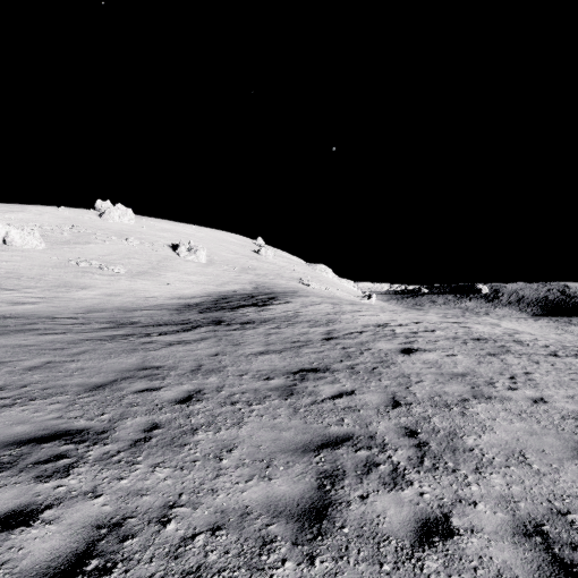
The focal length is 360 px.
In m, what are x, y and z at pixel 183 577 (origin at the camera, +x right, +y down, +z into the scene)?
(-0.86, 2.31, 3.04)

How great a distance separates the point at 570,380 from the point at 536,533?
8351 millimetres

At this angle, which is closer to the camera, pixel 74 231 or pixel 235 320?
pixel 235 320

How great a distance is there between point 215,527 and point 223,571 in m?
0.55

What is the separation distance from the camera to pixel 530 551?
11.7 ft

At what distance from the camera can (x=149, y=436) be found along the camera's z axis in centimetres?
549

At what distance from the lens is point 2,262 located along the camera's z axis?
36.5 meters

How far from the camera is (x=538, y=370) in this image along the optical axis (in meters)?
11.3

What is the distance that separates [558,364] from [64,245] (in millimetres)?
54921

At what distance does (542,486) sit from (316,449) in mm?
2727

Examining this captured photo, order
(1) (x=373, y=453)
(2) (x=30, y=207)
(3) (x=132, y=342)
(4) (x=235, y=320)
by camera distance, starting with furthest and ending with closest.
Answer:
(2) (x=30, y=207)
(4) (x=235, y=320)
(3) (x=132, y=342)
(1) (x=373, y=453)

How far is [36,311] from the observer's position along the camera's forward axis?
21.5m

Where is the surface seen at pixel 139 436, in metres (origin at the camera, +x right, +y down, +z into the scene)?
(-2.24, 2.20, 5.47)

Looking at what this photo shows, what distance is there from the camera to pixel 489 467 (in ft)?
16.7

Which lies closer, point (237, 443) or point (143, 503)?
point (143, 503)

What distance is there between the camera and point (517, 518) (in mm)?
4052

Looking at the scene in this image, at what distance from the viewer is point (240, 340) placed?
13.9 m

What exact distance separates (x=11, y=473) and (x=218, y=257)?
65008mm

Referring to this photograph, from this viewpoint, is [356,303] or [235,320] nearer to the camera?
[235,320]

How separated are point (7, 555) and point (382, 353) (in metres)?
10.5

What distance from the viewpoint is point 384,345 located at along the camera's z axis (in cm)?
1360

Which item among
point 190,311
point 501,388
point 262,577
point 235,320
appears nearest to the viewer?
point 262,577

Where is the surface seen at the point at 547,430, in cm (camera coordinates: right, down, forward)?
(432, 234, 649)
